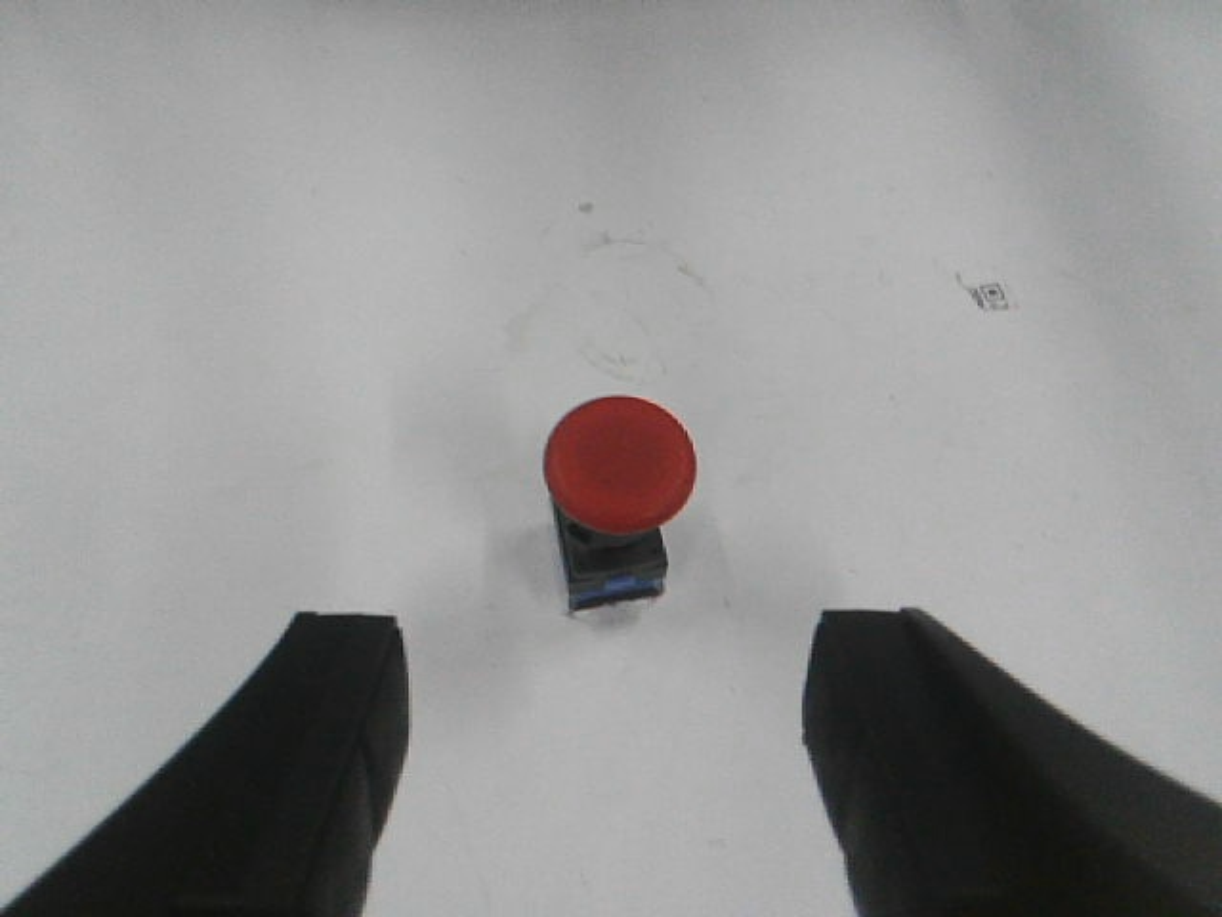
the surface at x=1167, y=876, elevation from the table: 8.7 in
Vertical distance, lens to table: 11.4 in
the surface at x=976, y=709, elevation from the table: 7.9 in
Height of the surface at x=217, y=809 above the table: 7.9 in
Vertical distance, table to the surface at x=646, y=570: 1.1 in
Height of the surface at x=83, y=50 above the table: 0.0 in
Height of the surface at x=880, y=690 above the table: 7.6 in
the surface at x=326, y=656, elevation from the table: 7.3 in
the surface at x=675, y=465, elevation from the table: 3.1 in
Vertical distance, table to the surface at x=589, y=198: 0.0 in
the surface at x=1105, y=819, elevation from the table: 8.5 in
